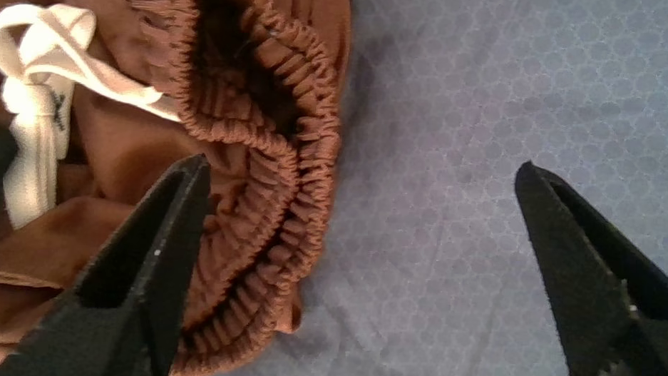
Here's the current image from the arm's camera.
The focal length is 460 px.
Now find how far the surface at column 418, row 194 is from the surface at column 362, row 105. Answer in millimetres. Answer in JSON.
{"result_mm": 40}
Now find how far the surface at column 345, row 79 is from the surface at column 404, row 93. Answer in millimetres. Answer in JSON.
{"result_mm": 23}
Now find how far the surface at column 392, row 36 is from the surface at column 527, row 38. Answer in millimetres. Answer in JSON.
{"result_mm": 46}
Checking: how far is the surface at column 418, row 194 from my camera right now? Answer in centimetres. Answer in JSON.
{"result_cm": 17.2}
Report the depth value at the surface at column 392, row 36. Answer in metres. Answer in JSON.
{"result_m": 0.167}
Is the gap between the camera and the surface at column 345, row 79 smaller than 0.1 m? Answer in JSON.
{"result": false}
